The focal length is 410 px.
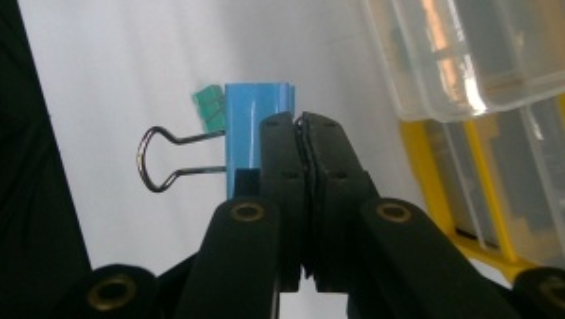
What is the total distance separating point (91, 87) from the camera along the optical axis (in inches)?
15.32

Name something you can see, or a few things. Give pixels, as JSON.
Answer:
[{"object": "drawer", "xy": [516, 33]}]

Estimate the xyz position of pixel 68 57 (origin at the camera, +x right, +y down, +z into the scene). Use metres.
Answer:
(-0.209, -0.100, 0.386)

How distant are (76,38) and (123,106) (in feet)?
0.267

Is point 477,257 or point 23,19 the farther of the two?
point 23,19

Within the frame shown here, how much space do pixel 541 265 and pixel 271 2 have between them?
12.52 inches

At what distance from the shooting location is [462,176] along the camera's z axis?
32.9 centimetres

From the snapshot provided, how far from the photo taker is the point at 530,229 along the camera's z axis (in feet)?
0.926

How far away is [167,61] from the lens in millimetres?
397

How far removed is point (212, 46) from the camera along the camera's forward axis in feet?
1.320

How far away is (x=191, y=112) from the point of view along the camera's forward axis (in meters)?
0.402

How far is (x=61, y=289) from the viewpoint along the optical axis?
17.78 inches

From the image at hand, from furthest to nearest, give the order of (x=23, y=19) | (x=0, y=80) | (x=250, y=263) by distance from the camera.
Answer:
(x=0, y=80) > (x=23, y=19) > (x=250, y=263)

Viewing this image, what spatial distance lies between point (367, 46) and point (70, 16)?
29.8 cm

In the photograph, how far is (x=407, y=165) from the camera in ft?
1.399

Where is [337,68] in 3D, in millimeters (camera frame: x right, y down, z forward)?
(55, -93, 417)

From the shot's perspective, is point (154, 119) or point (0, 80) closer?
point (154, 119)

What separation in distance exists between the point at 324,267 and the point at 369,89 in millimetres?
358
